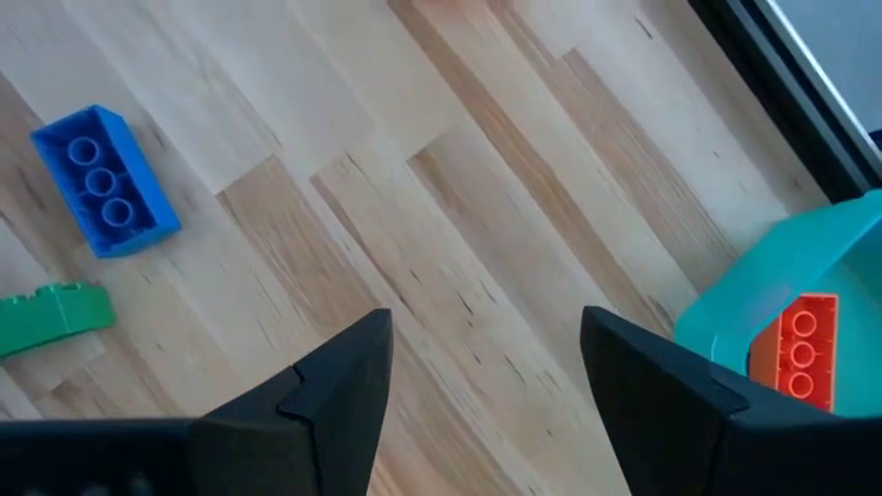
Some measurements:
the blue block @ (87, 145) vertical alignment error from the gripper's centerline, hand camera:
Up by 28 mm
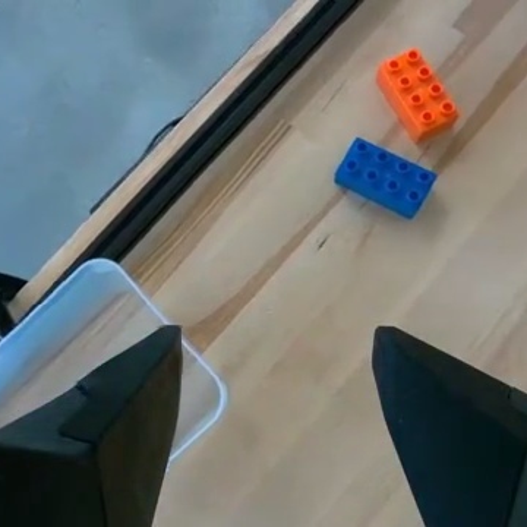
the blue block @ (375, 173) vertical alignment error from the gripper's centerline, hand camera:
Up by 3 mm
